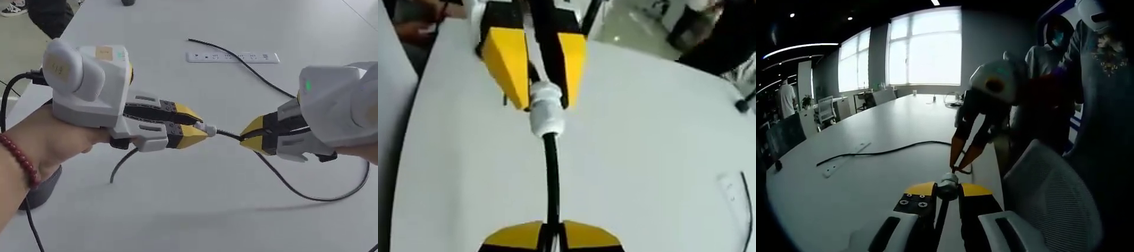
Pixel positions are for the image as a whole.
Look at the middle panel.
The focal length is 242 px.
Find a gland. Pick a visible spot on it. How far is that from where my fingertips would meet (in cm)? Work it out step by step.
Where the fingertips would meet: pixel (550, 216), depth: about 12.5 cm
Gland: pixel (545, 115), depth: about 12.4 cm
Ahead = object depth - fingertip depth = 12.4 - 12.5 = -0.1 cm
Right of the fingertips: about -0.3 cm
Down from the fingertips: about -5.7 cm
Straight-line distance = sqrt(ahead^2 + right^2 + down^2) = sqrt((-0.1)^2 + (-0.3)^2 + (-5.7)^2) = 5.7 cm
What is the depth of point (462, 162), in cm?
28.9
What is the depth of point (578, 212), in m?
0.285
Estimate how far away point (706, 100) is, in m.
0.632
